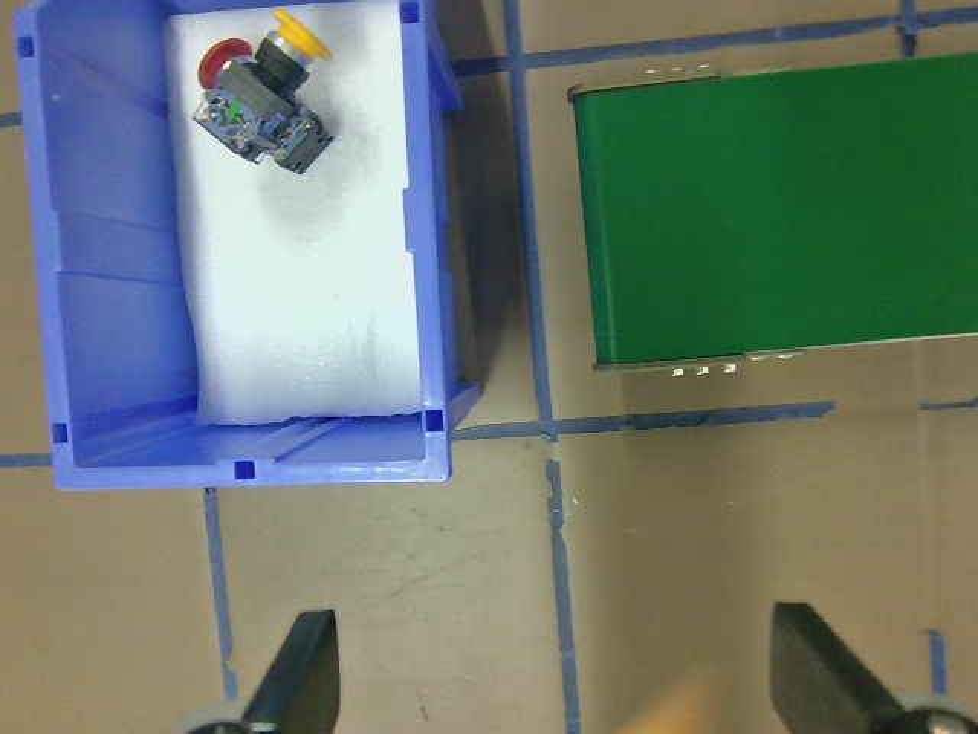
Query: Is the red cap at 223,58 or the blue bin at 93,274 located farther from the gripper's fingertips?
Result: red cap
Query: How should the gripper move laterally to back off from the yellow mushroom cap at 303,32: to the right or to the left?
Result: right
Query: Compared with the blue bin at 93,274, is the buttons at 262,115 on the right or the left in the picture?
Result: right
